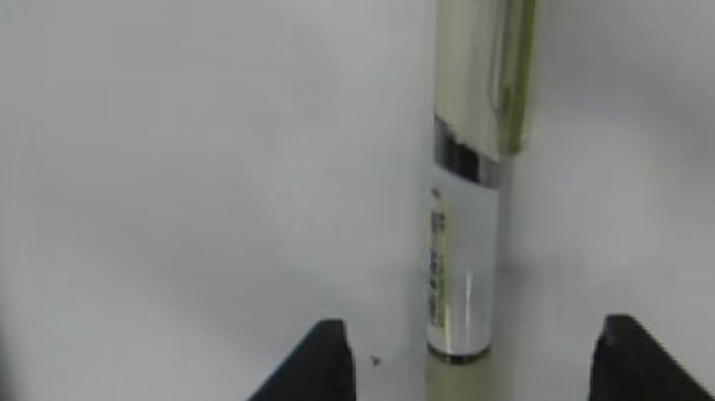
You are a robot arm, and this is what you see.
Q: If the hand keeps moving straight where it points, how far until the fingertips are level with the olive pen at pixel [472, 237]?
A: 0.017 metres forward.
